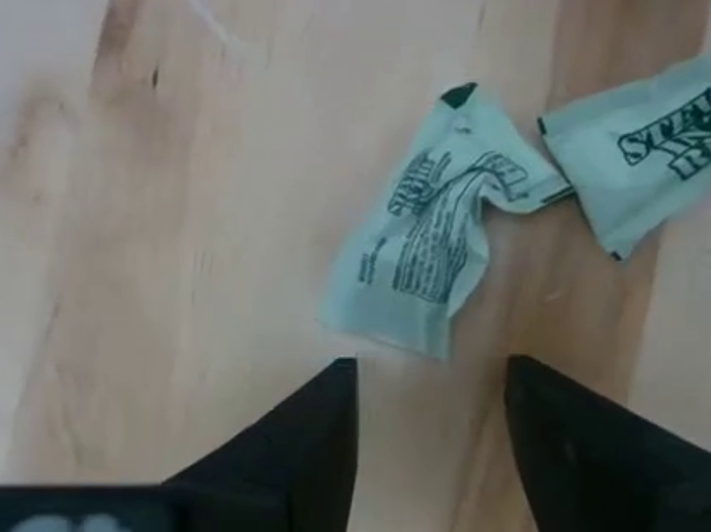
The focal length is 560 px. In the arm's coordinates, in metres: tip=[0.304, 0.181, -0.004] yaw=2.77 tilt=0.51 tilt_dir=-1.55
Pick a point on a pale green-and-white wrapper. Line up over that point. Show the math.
Pale green-and-white wrapper: pixel (414, 253)
Spot straight below the gripper: (438, 382)
Error right in the picture ~ -0.003 m
Error up in the picture ~ 0.025 m
Picture right, in the arm's axes = (cos(yaw), sin(yaw)) = (cos(2.77), sin(2.77)) = (-0.932, 0.363)
Picture up, in the arm's axes = (-sin(yaw), cos(yaw)) = (-0.363, -0.932)
Move = error right * picture right + error up * picture up = -0.003 * (-0.932, 0.363) + 0.025 * (-0.363, -0.932) = (-0.006, -0.024) m
Goal = tip + move = (0.304, 0.181) + (-0.006, -0.024) = (0.298, 0.157) m
Length of the move = sqrt((-0.006)**2 + (-0.024)**2) = 0.025 m
Lined up already (within 0.02 m)? 0.025 >= 0.02, so no
